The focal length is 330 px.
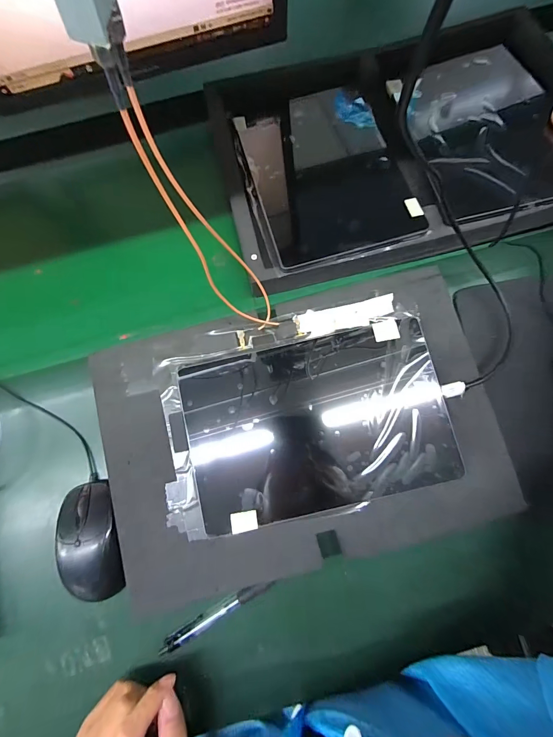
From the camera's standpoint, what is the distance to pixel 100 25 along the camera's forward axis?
0.333ft

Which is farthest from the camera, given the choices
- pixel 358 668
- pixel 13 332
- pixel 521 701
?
pixel 13 332

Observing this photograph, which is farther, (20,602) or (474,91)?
(474,91)

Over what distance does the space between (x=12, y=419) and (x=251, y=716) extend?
0.39m

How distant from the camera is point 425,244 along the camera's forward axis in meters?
0.37

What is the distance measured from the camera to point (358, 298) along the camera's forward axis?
36.4 centimetres

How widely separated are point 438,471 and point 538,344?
0.20m

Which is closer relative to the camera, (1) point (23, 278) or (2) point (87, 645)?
(2) point (87, 645)

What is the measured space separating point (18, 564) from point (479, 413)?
0.50 meters

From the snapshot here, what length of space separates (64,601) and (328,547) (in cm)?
27.0

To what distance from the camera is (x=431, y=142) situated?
0.41 m

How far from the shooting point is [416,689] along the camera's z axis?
29.6 centimetres

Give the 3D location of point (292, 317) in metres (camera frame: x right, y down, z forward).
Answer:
(0.017, -0.055, 0.359)

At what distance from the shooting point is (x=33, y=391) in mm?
373

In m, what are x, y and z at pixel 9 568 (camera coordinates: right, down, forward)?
(-0.276, 0.207, 0.346)

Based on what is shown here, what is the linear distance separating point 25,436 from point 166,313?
20.4 centimetres

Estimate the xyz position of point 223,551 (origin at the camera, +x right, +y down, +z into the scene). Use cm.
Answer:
(-5.0, 17.4, 31.7)

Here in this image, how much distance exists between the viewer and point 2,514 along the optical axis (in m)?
0.36

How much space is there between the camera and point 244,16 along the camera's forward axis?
15.22 inches

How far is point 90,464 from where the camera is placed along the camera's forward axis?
14.15 inches

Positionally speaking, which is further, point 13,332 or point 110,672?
point 13,332

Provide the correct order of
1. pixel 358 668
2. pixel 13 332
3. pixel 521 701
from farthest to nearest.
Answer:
pixel 13 332
pixel 358 668
pixel 521 701

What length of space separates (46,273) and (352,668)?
543mm
